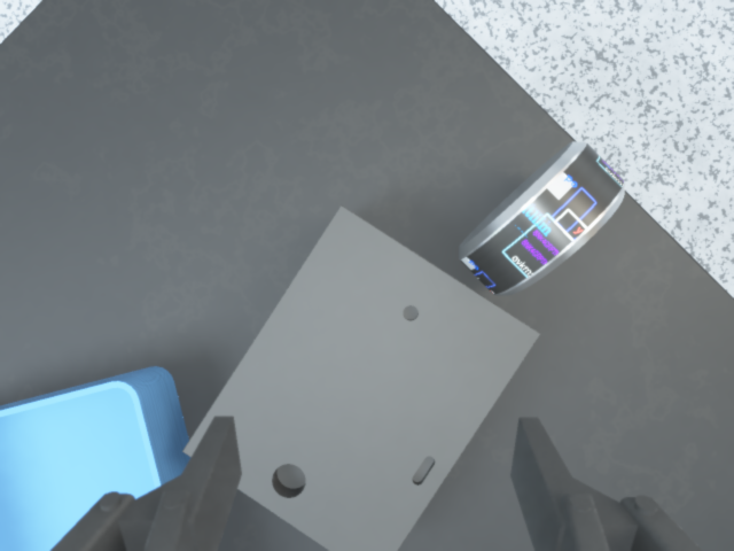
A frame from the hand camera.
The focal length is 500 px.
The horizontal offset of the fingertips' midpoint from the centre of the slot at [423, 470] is 5.3 centimetres.
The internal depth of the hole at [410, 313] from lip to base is 0.5 centimetres.
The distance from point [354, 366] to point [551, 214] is 12.2 centimetres.
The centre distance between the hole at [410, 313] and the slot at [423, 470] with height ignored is 8.2 centimetres.
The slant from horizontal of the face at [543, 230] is 17°.
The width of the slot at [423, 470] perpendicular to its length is 0.6 centimetres.
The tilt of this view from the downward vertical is 3°.
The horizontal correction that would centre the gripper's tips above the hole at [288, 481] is 7.4 centimetres.
